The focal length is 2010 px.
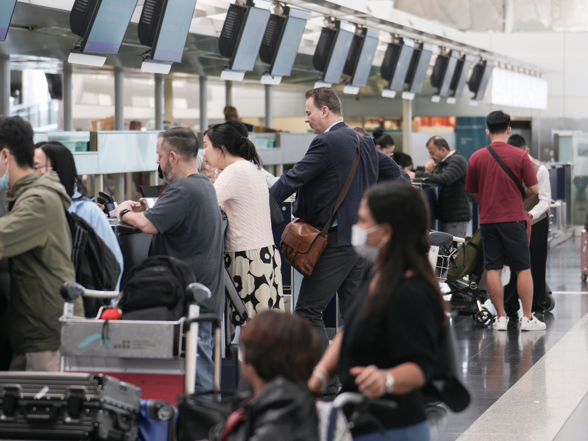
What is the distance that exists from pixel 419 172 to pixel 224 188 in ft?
44.4

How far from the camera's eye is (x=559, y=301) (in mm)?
20421

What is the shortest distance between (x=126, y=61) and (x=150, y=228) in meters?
14.9

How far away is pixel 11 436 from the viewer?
6576 mm

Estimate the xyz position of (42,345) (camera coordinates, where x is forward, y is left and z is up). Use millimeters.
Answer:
(7724, 964, -479)

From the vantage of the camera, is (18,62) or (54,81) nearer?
(18,62)

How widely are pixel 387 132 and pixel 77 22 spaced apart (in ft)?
89.6

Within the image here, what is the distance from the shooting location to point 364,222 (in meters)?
5.52

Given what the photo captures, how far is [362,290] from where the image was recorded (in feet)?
18.6

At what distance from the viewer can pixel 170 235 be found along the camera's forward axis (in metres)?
9.33

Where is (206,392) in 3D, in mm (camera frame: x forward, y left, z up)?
(6195, 270, -528)

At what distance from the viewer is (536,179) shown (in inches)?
642

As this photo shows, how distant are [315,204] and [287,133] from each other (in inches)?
617

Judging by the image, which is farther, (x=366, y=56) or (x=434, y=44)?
(x=434, y=44)

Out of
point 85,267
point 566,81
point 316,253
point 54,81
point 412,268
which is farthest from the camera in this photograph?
point 566,81

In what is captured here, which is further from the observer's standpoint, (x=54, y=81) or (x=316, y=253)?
(x=54, y=81)

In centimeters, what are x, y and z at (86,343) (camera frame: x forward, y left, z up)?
(723, 74, -44)

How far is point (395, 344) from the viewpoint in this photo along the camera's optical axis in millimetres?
5320

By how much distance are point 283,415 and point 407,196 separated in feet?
2.81

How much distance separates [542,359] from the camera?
47.8 feet

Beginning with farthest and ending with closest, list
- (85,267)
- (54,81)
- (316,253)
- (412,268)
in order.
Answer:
(54,81) → (316,253) → (85,267) → (412,268)

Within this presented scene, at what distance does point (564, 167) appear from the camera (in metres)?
34.3

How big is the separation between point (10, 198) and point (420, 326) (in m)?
2.97
